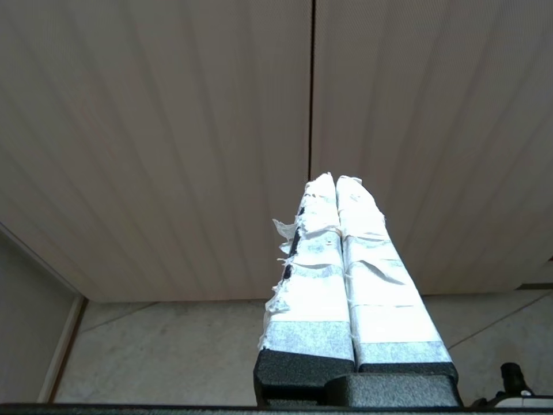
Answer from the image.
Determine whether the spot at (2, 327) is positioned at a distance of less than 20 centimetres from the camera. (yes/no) no
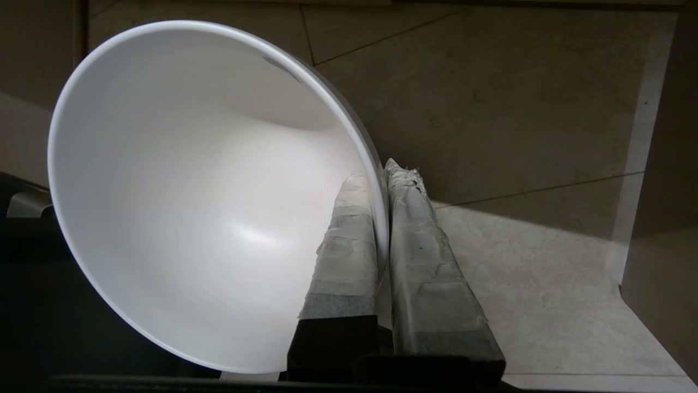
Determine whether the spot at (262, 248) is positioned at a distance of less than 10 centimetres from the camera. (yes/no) no
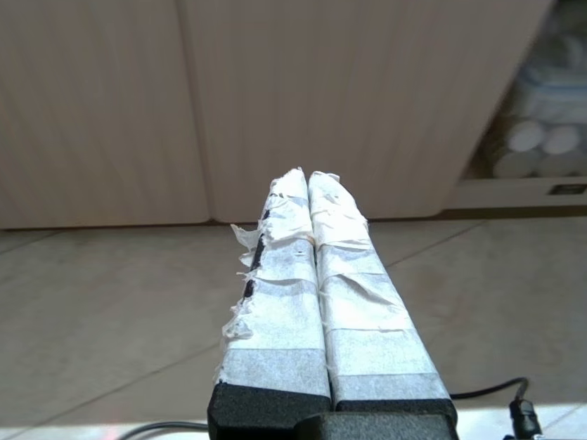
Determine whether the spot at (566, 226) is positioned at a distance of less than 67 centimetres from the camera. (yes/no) no
